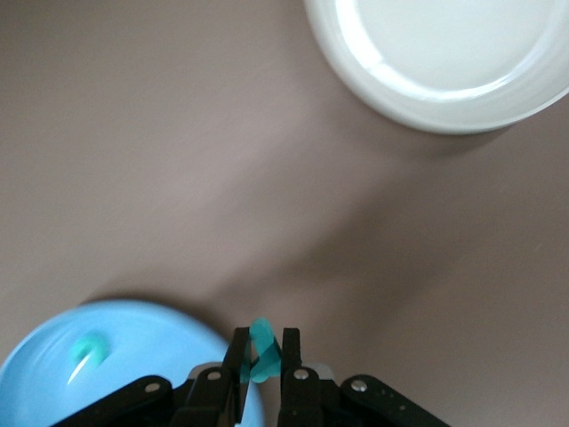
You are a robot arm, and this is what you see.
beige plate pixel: <444, 53>
